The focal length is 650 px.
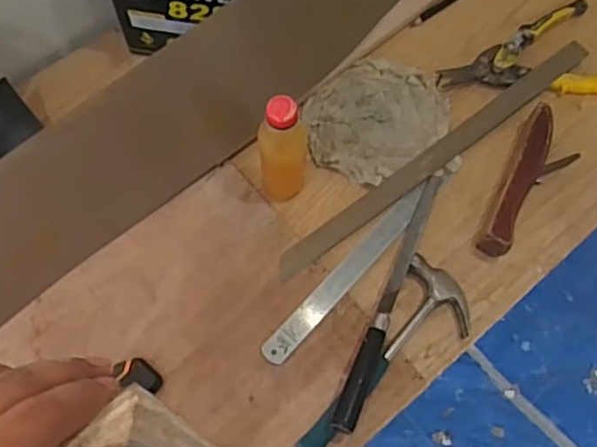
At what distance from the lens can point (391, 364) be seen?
2.249 ft

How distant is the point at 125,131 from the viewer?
698mm

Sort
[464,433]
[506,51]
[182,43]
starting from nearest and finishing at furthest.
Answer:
[182,43] → [506,51] → [464,433]

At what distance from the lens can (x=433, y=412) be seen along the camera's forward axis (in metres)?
1.261

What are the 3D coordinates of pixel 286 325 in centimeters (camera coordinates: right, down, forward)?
(-1.3, 11.0, 70.1)

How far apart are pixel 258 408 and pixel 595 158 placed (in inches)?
19.90

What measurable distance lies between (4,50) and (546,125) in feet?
2.125

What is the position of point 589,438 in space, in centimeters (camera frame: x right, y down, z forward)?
(56.1, 41.4, 125.3)

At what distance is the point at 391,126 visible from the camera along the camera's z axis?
0.791 m

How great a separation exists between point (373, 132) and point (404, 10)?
18.4cm

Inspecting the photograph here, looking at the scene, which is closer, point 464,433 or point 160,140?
point 160,140

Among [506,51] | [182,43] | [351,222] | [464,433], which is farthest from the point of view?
[464,433]

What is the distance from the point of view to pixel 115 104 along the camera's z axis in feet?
2.242

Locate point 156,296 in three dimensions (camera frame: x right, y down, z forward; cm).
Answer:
(-15.4, 8.0, 71.0)

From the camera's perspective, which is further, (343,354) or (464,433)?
(464,433)

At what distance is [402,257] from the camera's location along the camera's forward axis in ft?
2.363

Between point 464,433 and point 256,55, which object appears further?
point 464,433

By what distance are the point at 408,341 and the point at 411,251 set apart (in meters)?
0.100

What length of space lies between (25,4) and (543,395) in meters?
1.131

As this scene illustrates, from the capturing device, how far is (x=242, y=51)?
0.712 metres

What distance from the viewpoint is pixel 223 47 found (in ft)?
2.293

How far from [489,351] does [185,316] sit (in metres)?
0.809

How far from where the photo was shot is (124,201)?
0.724m
